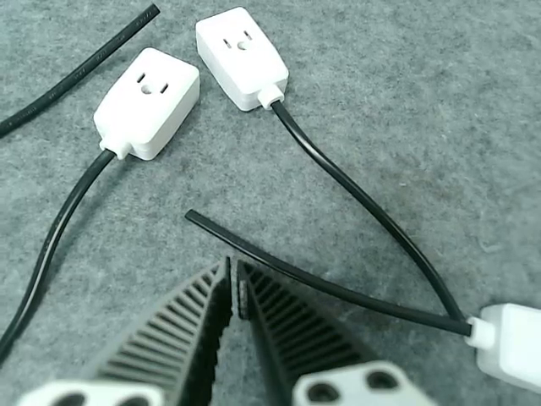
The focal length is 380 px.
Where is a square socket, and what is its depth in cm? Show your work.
Pixel: (241, 55)
Edge pixels: (213, 16), (271, 103)
Size in the image = √((271 - 213)² + (103 - 16)²) = 105 px
True size ≈ 5.3 cm
Distance from the camera = focal length × true size / size in the image = 380 × 5.3 / 105 = 19.2 cm
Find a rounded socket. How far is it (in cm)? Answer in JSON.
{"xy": [148, 101], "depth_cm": 16.6}
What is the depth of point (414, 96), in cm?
21.1
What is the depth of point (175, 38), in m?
0.208
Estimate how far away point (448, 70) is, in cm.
22.1
